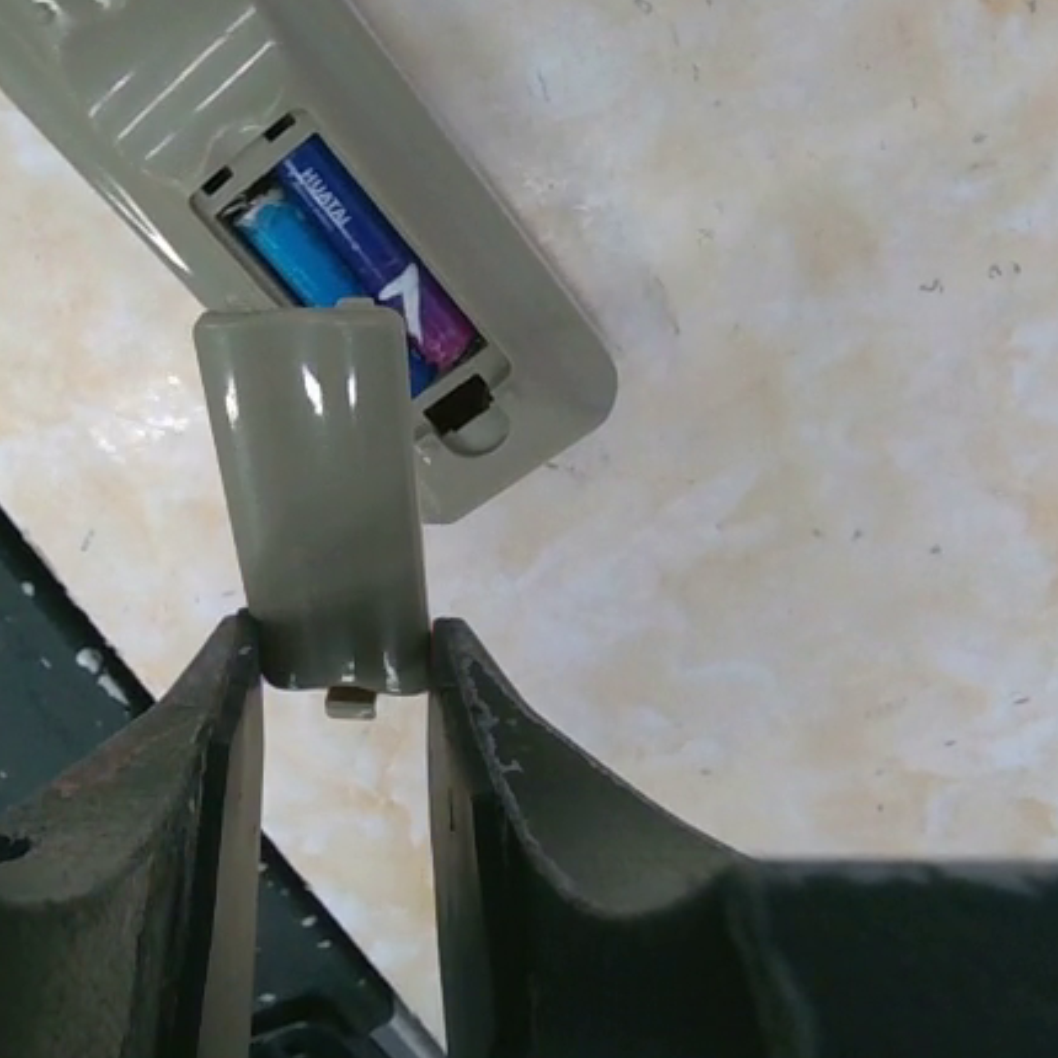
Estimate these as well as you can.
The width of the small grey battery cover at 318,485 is 0.02 meters.
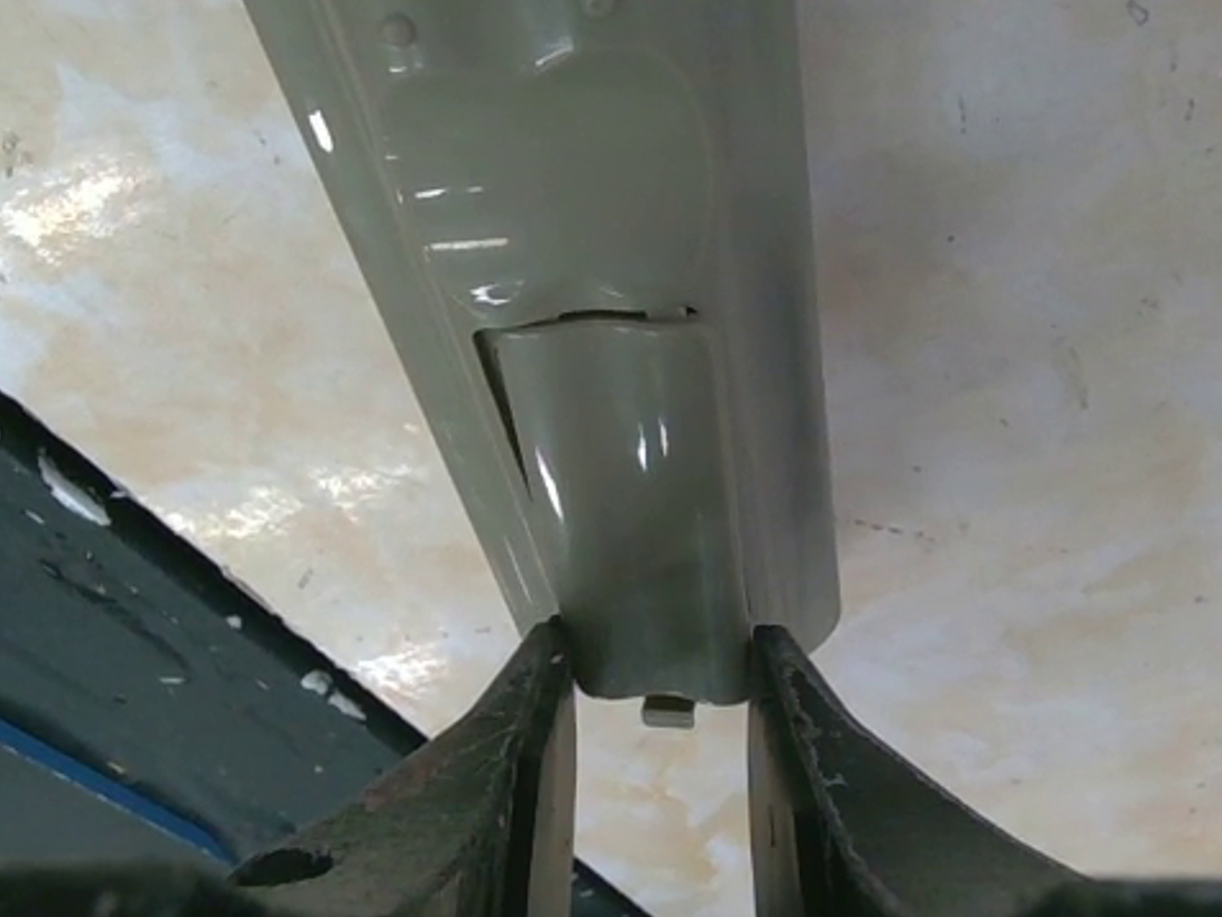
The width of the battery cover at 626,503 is 0.02 meters.
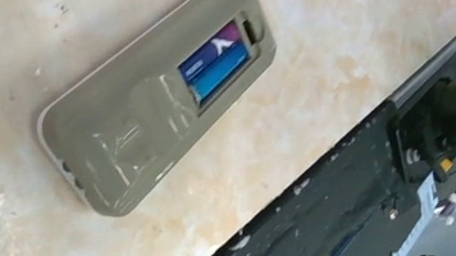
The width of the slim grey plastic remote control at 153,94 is 0.05 meters.
